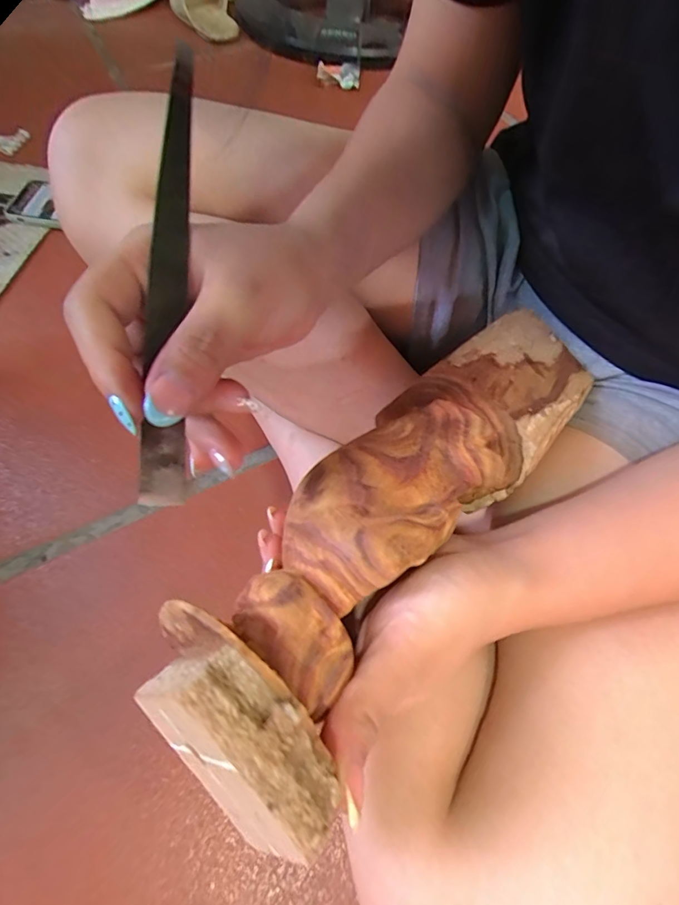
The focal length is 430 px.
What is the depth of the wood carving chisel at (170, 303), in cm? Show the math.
Opposite edges: (178, 46), (172, 504)
Actual size ≈ 17.7 cm
Size in pixels = √((178 − 172)² + (504 − 46)²) = 458 px
Distance = focal length × actual size / size in pixels = 430 × 17.7 / 458 = 16.6 cm
